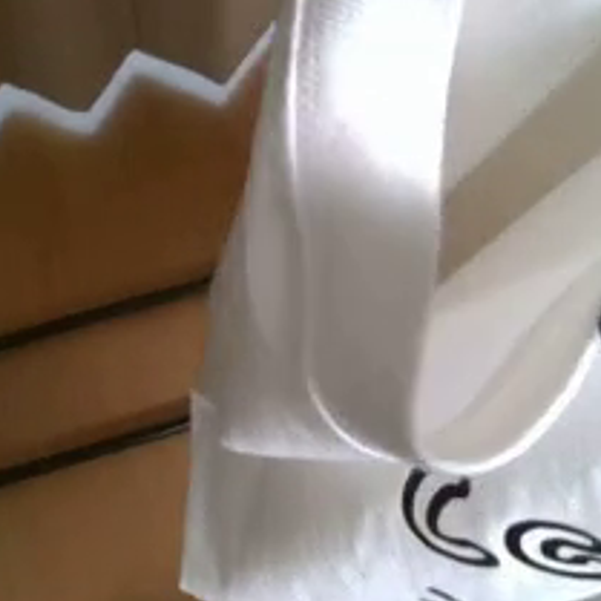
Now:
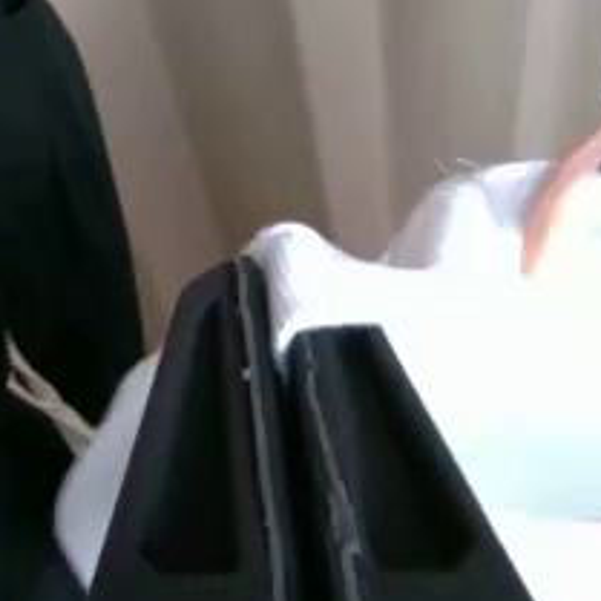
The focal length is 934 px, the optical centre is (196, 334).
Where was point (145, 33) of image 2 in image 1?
out of view
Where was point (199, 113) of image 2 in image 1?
out of view
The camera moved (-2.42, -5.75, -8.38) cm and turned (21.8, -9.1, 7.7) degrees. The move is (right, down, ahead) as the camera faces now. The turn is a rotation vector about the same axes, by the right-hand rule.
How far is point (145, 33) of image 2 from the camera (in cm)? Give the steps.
In image 1: out of view, so can't triangulate
Estimated depth ≈ 77.6 cm
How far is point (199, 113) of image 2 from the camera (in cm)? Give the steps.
In image 1: out of view, so can't triangulate
Estimated depth ≈ 85.4 cm
